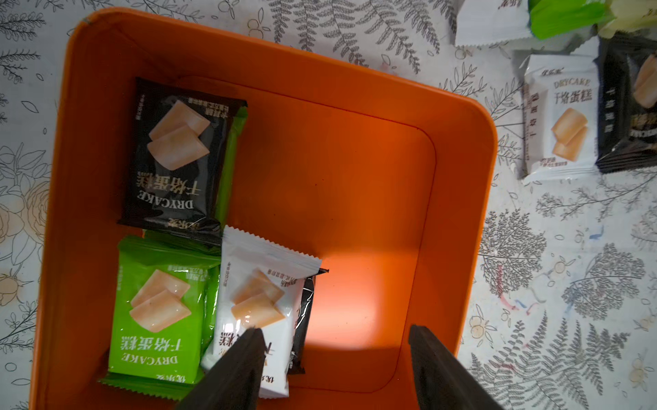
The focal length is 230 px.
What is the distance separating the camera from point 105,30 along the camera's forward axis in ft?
0.307

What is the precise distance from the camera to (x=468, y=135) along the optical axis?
12.1 cm

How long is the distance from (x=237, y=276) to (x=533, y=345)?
230 mm

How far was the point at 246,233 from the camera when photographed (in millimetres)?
129

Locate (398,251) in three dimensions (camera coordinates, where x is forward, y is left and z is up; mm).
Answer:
(164, -47, -30)

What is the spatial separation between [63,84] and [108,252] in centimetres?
7.4

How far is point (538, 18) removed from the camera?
0.152 meters

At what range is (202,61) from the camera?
0.396 ft

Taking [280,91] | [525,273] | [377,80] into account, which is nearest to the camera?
[377,80]

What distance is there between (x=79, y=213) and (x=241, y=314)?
8.5cm

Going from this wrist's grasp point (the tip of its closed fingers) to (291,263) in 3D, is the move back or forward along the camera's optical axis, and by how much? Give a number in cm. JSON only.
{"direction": "forward", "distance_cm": 3.3}

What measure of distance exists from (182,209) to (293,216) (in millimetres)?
63

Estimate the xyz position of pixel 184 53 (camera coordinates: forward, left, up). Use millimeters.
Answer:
(114, 73, 71)

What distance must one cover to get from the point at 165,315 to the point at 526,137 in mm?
253

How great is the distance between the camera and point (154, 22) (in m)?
0.092

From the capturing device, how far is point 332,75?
0.356 feet

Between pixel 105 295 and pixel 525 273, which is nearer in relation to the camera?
pixel 105 295

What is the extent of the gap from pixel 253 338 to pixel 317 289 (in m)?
0.077

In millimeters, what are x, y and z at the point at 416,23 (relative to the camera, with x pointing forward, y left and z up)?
(157, -56, 116)

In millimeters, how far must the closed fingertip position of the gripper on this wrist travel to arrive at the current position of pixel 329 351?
83

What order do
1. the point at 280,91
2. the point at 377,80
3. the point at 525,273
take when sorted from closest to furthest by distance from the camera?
the point at 377,80 < the point at 280,91 < the point at 525,273

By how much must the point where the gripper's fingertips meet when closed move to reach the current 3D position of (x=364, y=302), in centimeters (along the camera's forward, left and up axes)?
(6.9, -2.3, -1.3)

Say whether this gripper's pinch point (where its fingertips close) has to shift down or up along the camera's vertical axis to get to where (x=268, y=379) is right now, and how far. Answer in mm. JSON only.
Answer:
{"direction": "down", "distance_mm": 43}

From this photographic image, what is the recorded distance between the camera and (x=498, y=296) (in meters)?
0.178

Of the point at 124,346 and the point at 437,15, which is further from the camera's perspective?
the point at 437,15

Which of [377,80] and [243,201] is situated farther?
[243,201]

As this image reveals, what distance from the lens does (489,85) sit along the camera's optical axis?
0.164 metres
